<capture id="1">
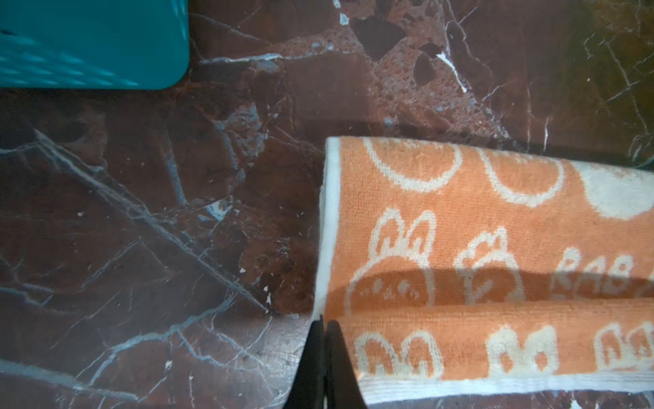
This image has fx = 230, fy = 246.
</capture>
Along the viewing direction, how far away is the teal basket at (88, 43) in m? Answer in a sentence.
The estimated depth of the teal basket at (88, 43) from the camera is 0.067 m.
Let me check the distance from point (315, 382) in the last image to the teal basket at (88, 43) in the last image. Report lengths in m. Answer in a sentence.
Measured in 3D, the distance from point (315, 382) in the last image to the teal basket at (88, 43) in the last image is 0.112 m.
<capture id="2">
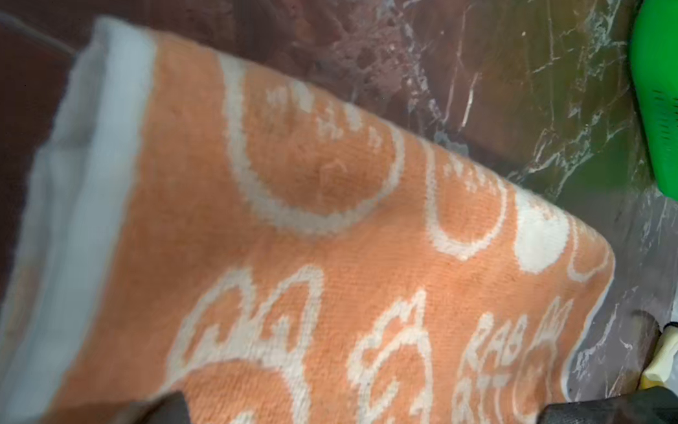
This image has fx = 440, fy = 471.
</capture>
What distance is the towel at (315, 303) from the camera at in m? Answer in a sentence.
From where the picture was taken, the towel at (315, 303) is about 0.115 m away.
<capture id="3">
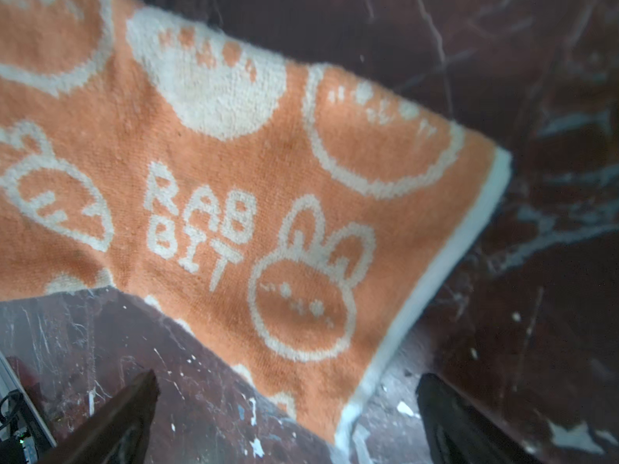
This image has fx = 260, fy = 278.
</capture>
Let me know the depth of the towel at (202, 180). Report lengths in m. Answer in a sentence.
In camera coordinates, the towel at (202, 180) has a depth of 0.107 m.
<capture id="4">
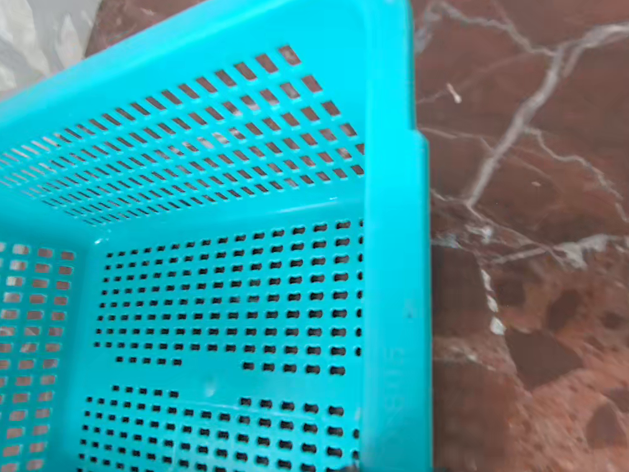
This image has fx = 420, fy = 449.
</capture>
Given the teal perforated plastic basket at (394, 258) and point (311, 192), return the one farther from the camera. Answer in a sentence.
Of the teal perforated plastic basket at (394, 258) and point (311, 192), the one sitting further away is point (311, 192).
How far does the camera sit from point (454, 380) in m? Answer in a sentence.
Point (454, 380) lies at roughly 0.181 m from the camera.
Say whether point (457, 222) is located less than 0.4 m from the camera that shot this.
Yes
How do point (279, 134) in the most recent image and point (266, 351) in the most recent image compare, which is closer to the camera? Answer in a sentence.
For point (279, 134) in the most recent image versus point (266, 351) in the most recent image, closer to the camera is point (279, 134) in the most recent image.
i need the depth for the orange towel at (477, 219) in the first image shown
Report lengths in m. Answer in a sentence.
The depth at the orange towel at (477, 219) in the first image shown is 0.116 m.
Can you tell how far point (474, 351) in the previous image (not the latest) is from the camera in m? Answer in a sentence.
Looking through the camera, point (474, 351) in the previous image (not the latest) is about 0.103 m away.
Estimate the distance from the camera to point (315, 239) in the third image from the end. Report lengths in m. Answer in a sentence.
By my estimate, point (315, 239) in the third image from the end is 0.108 m from the camera.
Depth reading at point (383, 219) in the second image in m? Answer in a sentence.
Measured from the camera, point (383, 219) in the second image is 0.117 m away.
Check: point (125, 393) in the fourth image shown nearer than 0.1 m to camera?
No
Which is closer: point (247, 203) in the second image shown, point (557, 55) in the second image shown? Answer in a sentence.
For point (247, 203) in the second image shown versus point (557, 55) in the second image shown, closer to the camera is point (247, 203) in the second image shown.
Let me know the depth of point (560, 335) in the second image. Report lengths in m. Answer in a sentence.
The picture puts point (560, 335) in the second image at a depth of 0.226 m.
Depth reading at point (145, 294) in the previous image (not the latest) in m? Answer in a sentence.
Looking through the camera, point (145, 294) in the previous image (not the latest) is about 0.133 m away.
